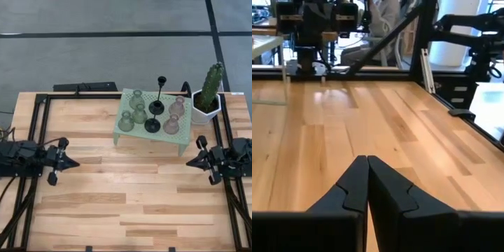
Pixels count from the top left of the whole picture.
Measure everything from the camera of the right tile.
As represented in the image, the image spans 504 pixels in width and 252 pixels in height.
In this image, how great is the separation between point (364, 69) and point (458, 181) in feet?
1.802

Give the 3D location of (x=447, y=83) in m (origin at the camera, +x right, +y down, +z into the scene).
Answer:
(0.237, -0.146, 0.822)

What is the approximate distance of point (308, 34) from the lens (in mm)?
523

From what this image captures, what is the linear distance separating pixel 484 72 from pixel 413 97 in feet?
1.124

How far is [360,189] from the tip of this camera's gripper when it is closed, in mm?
39

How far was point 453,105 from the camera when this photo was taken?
85.6 cm

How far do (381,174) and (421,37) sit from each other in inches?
28.50

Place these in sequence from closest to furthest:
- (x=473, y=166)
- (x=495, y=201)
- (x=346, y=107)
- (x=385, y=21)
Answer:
1. (x=495, y=201)
2. (x=473, y=166)
3. (x=346, y=107)
4. (x=385, y=21)

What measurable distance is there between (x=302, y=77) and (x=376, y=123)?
1.087 ft

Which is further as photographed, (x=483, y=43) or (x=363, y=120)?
(x=483, y=43)

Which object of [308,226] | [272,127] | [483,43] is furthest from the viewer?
[483,43]

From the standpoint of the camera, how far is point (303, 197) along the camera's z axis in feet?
0.935

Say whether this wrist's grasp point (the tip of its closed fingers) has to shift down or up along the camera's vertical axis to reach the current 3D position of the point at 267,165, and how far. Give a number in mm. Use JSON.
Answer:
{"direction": "down", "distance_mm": 41}

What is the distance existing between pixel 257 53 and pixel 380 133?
26.3 centimetres

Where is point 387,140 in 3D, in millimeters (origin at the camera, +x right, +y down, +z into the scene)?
(16, 27, 438)

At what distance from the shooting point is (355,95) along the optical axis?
0.624 meters

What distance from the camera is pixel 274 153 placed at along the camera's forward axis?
0.356m

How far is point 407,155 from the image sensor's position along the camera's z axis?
400 mm

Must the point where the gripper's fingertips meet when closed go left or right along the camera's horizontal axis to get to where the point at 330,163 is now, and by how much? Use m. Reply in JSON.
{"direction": "left", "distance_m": 0.071}

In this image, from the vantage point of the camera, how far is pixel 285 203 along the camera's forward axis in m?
0.273

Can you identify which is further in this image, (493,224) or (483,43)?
(483,43)

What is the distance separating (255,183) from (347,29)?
427mm

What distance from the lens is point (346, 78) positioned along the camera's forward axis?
73.5cm

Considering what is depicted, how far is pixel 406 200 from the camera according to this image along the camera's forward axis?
6.6 centimetres

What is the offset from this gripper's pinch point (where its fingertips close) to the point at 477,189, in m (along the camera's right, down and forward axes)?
(0.147, 0.071, 0.236)

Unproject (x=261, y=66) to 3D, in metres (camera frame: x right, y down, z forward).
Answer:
(-0.387, -0.199, 0.714)
